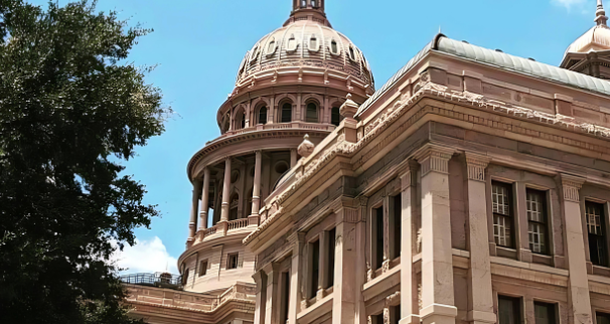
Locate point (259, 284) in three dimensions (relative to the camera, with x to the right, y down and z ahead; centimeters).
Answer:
(-208, 555, 4270)

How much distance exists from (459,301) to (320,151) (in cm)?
1266

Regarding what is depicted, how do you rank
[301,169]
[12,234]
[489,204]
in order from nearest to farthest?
[12,234] → [489,204] → [301,169]

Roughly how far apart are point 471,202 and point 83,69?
12.8m

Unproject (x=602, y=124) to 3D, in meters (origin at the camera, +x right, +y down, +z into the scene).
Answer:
(10.66, -1.35, 33.65)

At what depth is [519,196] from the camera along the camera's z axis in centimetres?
3089

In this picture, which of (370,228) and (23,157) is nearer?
(23,157)

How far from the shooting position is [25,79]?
23.0 meters

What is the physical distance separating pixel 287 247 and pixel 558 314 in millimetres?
13359

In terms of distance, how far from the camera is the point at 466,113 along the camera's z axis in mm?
30774

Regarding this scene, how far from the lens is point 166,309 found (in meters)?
64.7

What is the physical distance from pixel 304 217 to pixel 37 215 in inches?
660

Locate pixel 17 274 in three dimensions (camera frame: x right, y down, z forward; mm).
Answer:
(-6390, 2496, 20939)

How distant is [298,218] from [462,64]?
396 inches

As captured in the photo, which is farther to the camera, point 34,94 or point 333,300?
point 333,300

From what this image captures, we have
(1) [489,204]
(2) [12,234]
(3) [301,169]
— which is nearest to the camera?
(2) [12,234]

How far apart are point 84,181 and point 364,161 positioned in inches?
490

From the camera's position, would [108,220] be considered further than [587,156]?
No

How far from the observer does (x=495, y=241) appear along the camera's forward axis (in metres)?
30.2

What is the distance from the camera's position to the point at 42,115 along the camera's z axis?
73.7ft

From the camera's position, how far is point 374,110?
36076 mm

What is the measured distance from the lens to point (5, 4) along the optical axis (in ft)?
82.9

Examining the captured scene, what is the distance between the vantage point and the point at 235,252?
77436 millimetres
